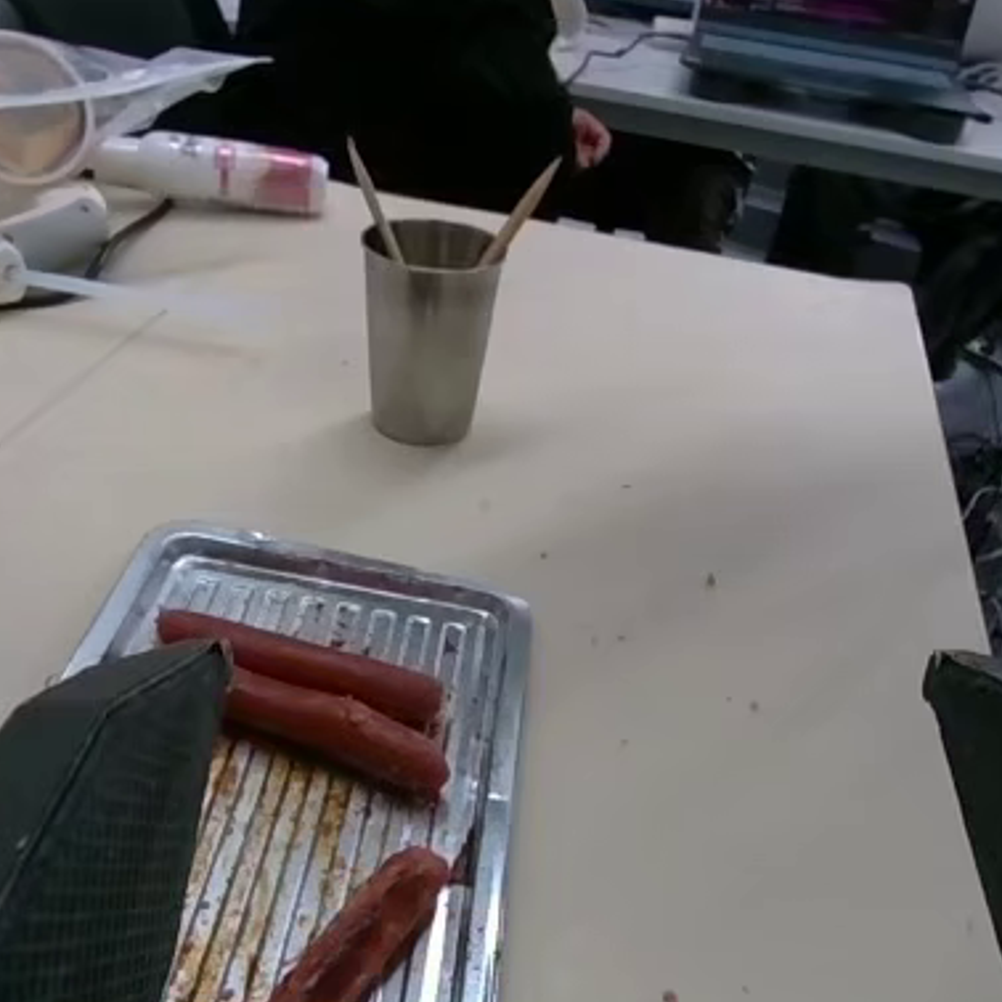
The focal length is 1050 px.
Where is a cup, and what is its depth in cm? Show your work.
Pixel: (430, 308)
Edge pixels: (430, 221), (430, 444)
Span in pixels = 444 - 221 = 223 px
Physical span: about 9.7 cm
Depth = focal length * physical span / span in pixels = 1050 * 9.7 / 223 = 45.7 cm
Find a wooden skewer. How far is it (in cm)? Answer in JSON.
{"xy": [494, 253], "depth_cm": 42.5}
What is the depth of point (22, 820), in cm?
6.5
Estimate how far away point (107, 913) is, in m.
0.072
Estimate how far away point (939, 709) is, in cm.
9.9
